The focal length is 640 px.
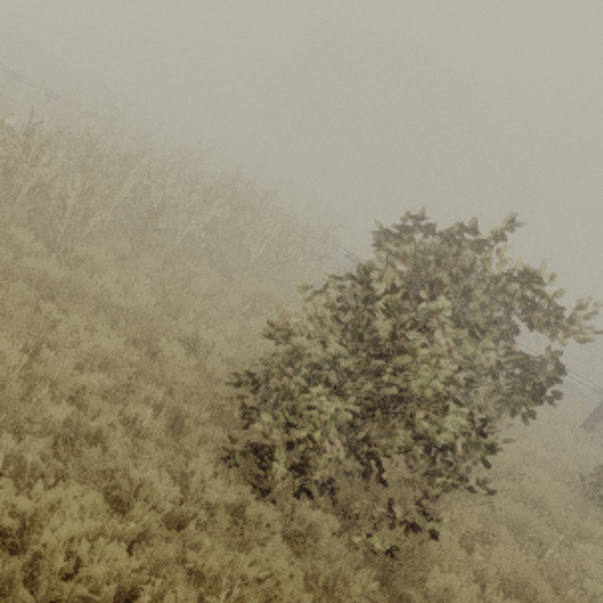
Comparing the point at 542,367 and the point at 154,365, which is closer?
the point at 154,365

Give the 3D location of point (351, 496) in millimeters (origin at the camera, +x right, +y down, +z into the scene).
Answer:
(469, 2176, 7499)

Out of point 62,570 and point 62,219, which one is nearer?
point 62,570

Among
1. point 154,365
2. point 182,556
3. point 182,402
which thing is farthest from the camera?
point 154,365

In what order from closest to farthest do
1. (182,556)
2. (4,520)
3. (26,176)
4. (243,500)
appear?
(4,520) → (182,556) → (243,500) → (26,176)

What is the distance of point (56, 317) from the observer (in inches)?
305

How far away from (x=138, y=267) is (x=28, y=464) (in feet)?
22.2

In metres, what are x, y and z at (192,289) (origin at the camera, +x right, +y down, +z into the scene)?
(-2.16, -0.23, 12.03)

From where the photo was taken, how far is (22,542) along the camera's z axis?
454cm

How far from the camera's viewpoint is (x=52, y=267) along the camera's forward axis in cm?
823

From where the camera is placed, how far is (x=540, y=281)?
847cm

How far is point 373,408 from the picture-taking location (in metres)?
6.91

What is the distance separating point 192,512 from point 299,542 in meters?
1.24

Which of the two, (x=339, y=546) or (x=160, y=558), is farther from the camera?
(x=339, y=546)

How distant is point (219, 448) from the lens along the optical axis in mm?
7188

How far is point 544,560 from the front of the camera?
985cm

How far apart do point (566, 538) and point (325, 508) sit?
4.99 m

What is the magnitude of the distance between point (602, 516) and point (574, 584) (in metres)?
3.60

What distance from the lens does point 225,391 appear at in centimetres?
813

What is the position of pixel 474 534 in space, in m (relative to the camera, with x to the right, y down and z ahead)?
(2.13, 3.03, 9.13)

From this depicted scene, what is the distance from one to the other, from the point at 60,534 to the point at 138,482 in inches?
51.0

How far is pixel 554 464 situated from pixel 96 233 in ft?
33.6
